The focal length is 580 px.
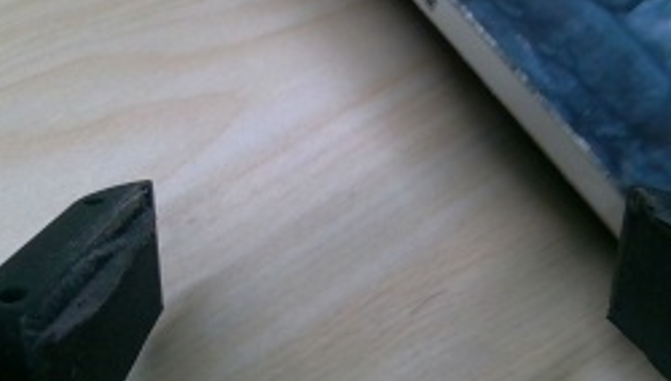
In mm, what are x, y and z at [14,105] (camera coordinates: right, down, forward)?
(-70, -18, 127)

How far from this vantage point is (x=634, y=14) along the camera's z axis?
112mm

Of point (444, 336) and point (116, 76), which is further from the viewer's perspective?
point (116, 76)

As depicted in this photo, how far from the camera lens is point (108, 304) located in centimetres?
7.4

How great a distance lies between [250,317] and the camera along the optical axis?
10.8cm

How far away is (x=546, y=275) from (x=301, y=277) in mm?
48

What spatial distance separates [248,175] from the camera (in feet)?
0.397

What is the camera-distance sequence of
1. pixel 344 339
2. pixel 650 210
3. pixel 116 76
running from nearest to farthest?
pixel 650 210
pixel 344 339
pixel 116 76

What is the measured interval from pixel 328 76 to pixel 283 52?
13 mm

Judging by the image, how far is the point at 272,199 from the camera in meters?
0.119

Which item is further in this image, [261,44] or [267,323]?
[261,44]

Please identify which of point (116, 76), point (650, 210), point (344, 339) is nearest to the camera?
point (650, 210)

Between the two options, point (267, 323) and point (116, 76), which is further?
point (116, 76)

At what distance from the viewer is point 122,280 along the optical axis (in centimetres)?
7.8

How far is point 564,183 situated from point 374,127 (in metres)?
0.042

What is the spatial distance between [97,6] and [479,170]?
0.323 ft

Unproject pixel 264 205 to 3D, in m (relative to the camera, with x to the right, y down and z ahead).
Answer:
(-0.014, 0.003, 0.118)

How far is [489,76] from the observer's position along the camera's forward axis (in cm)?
10.3

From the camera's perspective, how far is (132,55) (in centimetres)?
13.4

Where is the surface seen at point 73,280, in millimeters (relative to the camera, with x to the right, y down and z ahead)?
(-31, 10, 68)

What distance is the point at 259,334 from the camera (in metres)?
0.106
